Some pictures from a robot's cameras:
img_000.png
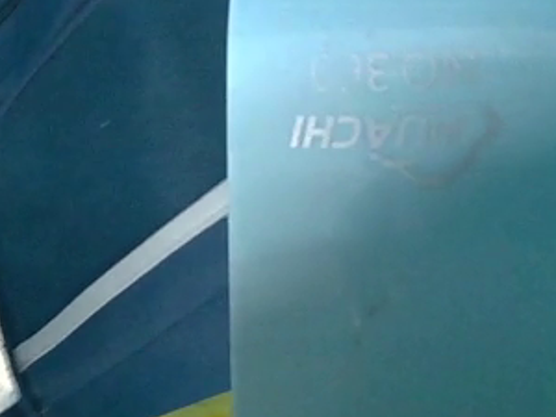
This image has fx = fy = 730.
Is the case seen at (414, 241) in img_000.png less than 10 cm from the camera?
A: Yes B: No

A

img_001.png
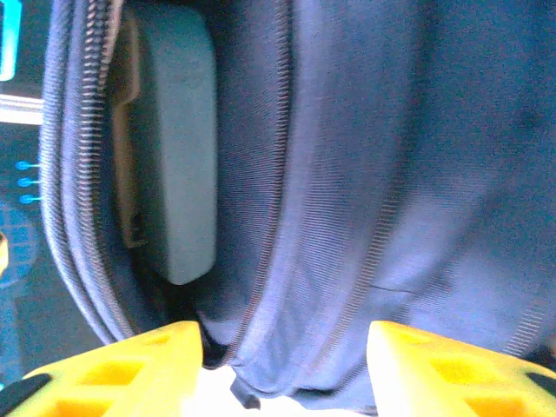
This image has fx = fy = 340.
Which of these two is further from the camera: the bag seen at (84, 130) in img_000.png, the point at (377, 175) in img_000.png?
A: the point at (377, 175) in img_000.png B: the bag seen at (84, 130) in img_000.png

B

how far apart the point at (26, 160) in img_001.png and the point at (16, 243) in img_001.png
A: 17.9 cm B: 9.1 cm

A

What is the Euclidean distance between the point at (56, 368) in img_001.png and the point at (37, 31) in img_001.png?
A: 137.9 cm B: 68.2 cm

B

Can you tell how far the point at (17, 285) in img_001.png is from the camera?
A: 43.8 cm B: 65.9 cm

B

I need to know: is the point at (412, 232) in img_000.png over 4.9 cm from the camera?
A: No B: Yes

B

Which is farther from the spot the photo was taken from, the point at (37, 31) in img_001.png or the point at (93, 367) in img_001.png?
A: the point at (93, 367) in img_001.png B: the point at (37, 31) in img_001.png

B

